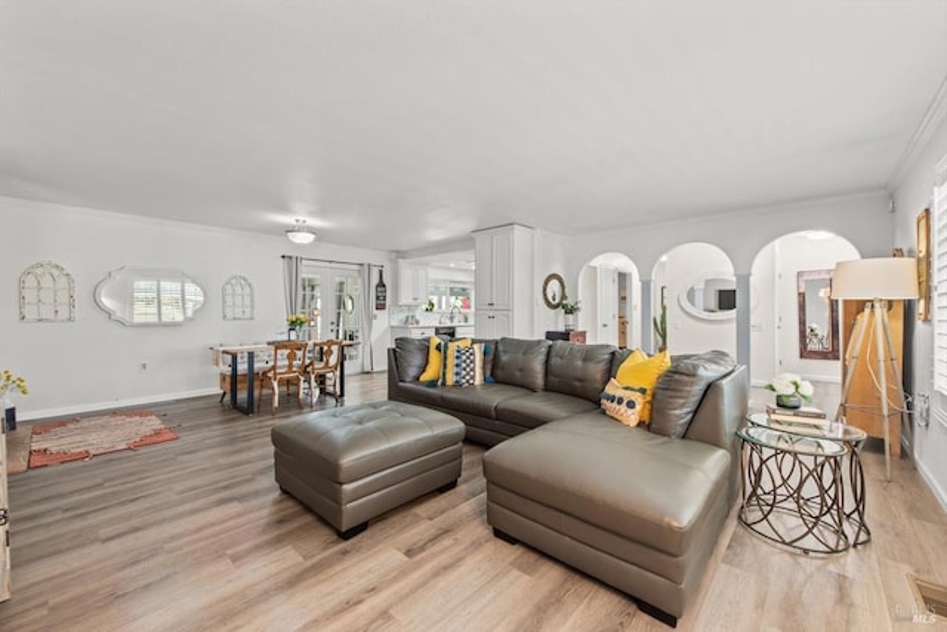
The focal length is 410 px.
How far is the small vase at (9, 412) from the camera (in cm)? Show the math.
Edges: (9, 397), (10, 431)
Actual size ≈ 29.0 cm
Size in the image = sqrt((10 - 9)^2 + (431 - 397)^2) = 34 px
Depth = focal length * actual size / size in the image = 410 * 29.0 / 34 = 349.7 cm
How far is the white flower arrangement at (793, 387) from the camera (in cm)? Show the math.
Edges: (767, 385), (814, 393)
Actual size ≈ 28.6 cm
Size in the image = sqrt((814 - 767)^2 + (393 - 385)^2) = 48 px
Depth = focal length * actual size / size in the image = 410 * 28.6 / 48 = 244.3 cm
